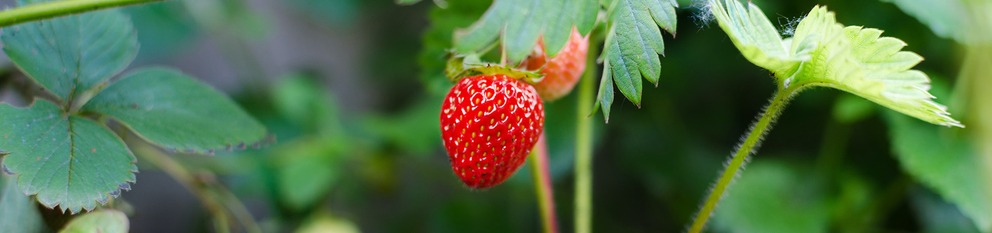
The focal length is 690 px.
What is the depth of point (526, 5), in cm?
11.7
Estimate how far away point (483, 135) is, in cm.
13.3
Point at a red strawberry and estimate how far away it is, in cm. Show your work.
Position in the image: (490, 128)
Opposite edges: (467, 184), (510, 77)
Apparent size = sqrt((510 - 467)^2 + (184 - 77)^2) = 115 px
Physical size: about 2.2 cm
Depth = focal length * physical size / apparent size = 690 * 2.2 / 115 = 13.2 cm
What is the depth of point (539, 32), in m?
0.116
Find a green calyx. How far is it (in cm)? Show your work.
Position in the image: (485, 69)
Opposite edges: (447, 64), (544, 77)
Apparent size = sqrt((544 - 447)^2 + (77 - 64)^2) = 98 px
Physical size: about 2.0 cm
Depth = focal length * physical size / apparent size = 690 * 2.0 / 98 = 14.1 cm
